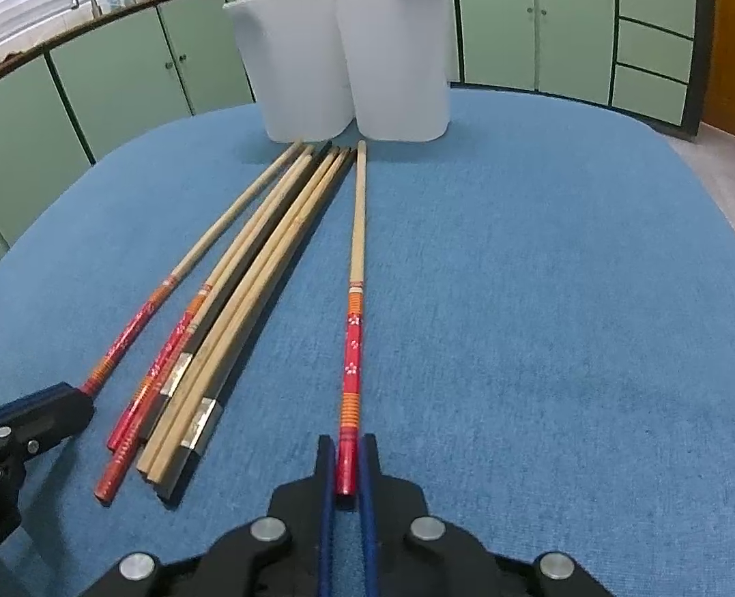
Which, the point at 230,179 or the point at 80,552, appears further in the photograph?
the point at 230,179

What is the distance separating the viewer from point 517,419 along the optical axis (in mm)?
125

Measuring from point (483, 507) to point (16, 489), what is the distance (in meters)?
0.14

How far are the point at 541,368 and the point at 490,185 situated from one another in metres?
0.13

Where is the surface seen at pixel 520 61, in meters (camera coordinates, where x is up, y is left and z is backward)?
(1.131, -0.721, -1.653)

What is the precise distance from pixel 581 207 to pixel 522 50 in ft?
6.20

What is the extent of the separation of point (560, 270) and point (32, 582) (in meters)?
0.25

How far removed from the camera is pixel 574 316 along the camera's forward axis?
0.15 m

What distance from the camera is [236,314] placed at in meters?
0.17

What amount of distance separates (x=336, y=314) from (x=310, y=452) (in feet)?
0.20

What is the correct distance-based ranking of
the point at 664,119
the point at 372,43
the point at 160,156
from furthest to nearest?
the point at 664,119 > the point at 160,156 > the point at 372,43

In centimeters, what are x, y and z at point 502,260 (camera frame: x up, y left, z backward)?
(1.8, -6.0, -18.0)

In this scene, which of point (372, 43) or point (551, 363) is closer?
point (551, 363)

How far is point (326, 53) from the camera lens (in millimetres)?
251

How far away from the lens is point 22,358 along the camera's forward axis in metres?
0.17

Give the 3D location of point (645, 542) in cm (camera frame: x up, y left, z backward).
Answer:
(-6.9, -8.5, -8.8)

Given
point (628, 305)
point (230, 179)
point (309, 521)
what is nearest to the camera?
point (309, 521)

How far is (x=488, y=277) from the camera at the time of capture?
0.17 meters

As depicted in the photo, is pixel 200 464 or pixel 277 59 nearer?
pixel 200 464

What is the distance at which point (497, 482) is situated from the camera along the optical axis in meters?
0.11

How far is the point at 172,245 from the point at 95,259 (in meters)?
0.07

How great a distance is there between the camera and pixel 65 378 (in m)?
0.16

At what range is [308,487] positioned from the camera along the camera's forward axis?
0.09 m
